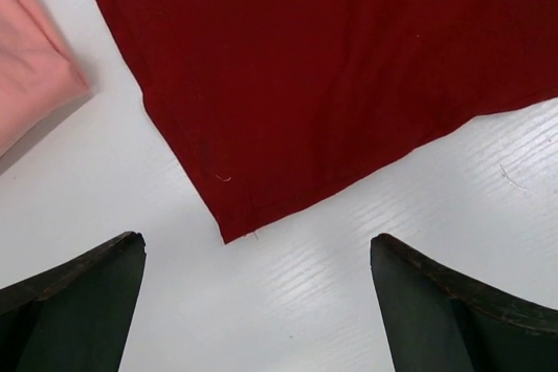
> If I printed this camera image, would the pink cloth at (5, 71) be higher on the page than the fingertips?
Yes
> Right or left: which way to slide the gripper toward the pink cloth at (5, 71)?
Left
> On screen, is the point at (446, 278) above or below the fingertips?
Below
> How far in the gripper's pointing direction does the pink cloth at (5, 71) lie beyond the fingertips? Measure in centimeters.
12.0 cm
